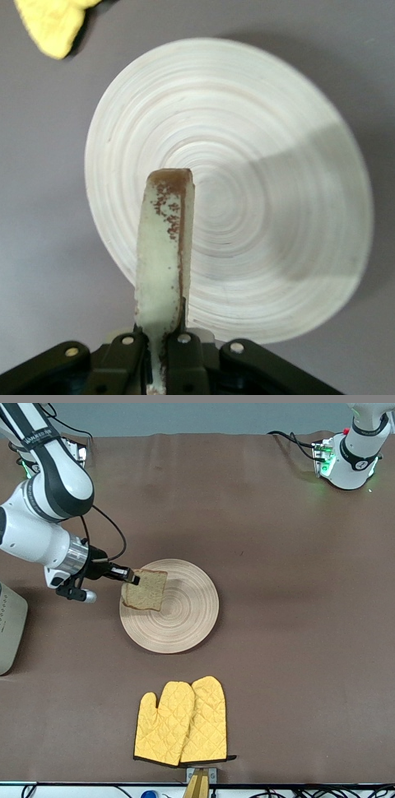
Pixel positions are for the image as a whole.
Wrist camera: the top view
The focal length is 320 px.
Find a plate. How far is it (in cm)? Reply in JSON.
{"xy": [282, 214], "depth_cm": 27.8}
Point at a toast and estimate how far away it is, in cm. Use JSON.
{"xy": [163, 247], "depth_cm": 12.2}
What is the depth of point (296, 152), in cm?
24.9
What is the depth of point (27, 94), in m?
0.463
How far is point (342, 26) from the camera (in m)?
0.236
